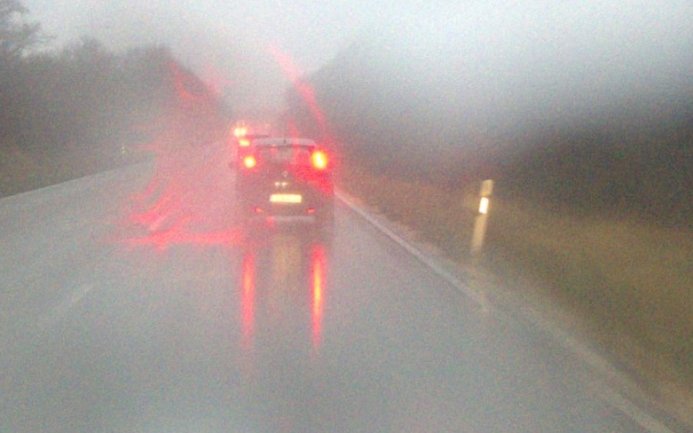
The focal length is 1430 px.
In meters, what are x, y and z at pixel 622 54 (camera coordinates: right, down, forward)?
(5.81, -3.26, 30.26)

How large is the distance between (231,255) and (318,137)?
7.49ft

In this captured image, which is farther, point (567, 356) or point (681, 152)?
point (681, 152)

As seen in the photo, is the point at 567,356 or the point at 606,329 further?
the point at 606,329

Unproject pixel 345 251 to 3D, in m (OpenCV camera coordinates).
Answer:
(-0.02, 0.53, 22.98)

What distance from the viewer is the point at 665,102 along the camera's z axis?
26.7 metres

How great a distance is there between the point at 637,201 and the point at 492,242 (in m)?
8.56

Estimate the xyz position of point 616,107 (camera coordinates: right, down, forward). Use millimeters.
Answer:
(5222, -2014, 27914)

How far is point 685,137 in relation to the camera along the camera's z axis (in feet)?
82.7

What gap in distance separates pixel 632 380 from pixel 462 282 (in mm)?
9666

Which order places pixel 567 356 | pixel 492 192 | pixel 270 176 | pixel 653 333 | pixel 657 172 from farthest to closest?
pixel 657 172
pixel 270 176
pixel 492 192
pixel 653 333
pixel 567 356

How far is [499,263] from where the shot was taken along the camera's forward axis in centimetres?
1715

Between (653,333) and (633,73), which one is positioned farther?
(633,73)

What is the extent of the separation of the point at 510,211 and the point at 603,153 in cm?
1105

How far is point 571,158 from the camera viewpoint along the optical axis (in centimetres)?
3175

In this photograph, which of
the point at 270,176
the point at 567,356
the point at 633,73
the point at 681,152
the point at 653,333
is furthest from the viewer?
the point at 633,73

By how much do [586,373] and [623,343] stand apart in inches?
53.2

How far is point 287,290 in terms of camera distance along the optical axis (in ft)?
75.5

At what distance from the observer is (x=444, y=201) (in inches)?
745

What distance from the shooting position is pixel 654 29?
3006cm

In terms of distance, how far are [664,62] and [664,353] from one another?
60.2ft

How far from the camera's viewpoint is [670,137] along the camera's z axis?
25.3 metres

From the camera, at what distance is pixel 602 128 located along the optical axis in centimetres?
2973
